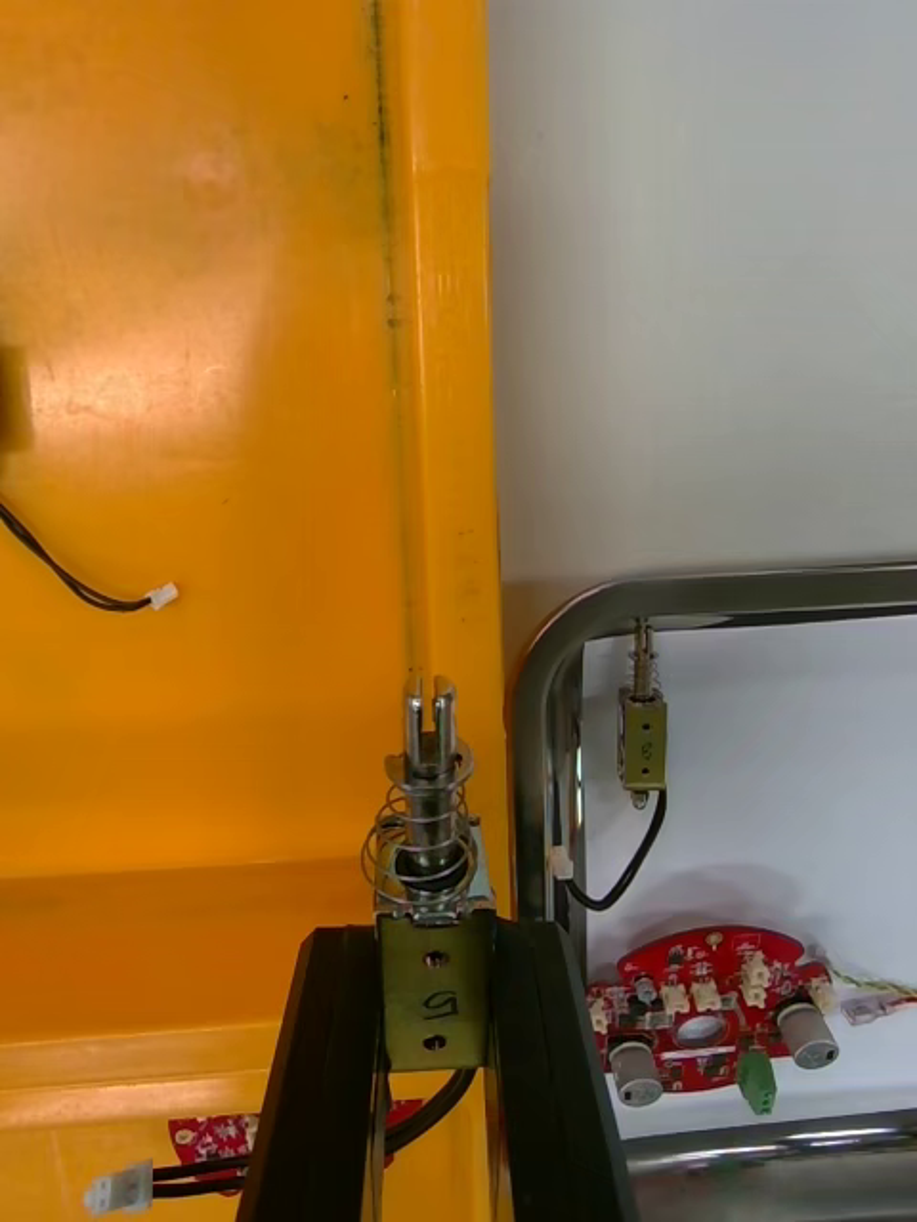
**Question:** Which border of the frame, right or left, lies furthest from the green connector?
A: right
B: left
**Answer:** B

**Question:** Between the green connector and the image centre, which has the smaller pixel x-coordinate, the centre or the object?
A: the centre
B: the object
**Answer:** A

